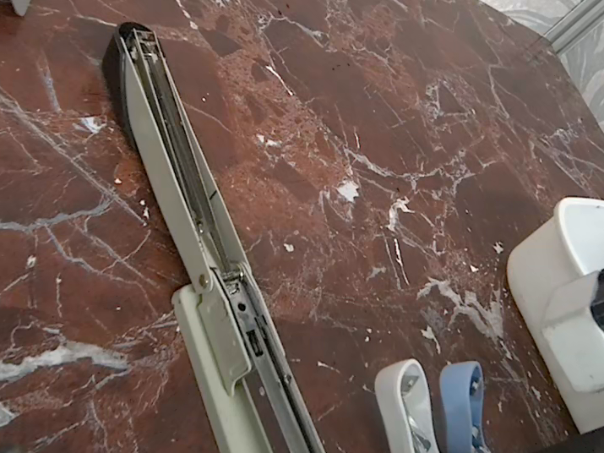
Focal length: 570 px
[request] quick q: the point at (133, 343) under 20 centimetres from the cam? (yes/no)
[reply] no
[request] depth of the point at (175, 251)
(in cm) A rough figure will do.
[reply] 28 centimetres
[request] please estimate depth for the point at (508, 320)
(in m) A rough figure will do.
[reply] 0.43 metres
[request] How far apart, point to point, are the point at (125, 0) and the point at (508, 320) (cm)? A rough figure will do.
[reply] 34 centimetres
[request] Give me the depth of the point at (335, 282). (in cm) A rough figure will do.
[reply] 34 centimetres
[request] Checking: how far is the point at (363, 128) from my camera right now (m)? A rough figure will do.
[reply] 0.44 metres
